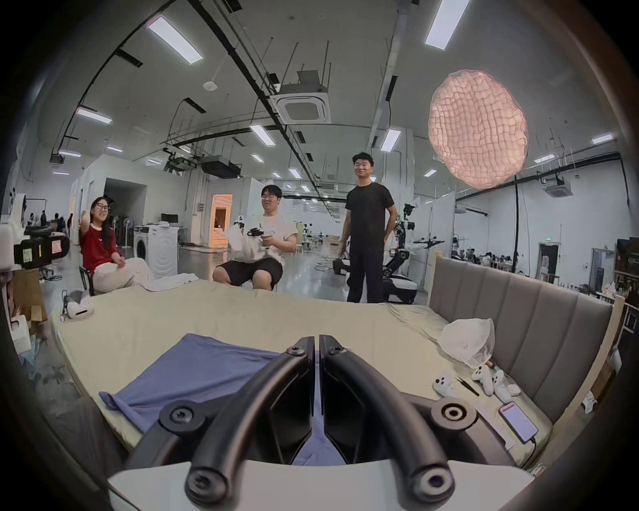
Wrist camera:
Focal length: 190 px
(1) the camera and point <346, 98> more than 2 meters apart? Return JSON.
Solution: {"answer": true}
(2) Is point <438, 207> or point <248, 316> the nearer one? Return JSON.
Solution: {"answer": "point <248, 316>"}
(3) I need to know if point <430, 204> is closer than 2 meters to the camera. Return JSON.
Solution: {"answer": false}
